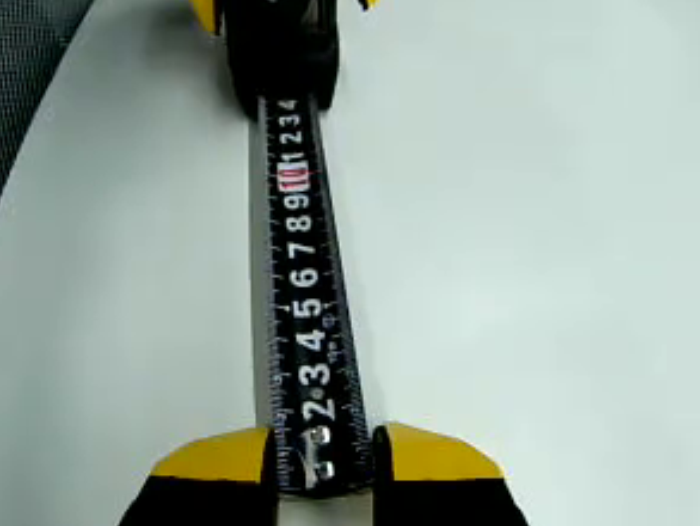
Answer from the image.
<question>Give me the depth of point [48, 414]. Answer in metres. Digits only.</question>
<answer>0.134</answer>
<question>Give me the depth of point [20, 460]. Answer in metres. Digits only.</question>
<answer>0.125</answer>
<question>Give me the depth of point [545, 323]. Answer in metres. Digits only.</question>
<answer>0.157</answer>
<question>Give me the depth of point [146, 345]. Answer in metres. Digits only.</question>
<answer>0.150</answer>
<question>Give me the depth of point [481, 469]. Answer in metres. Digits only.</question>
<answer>0.089</answer>
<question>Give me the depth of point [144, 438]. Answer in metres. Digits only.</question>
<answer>0.134</answer>
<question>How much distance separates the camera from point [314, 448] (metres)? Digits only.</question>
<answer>0.119</answer>
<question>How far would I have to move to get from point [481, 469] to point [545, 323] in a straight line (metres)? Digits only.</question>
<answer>0.081</answer>
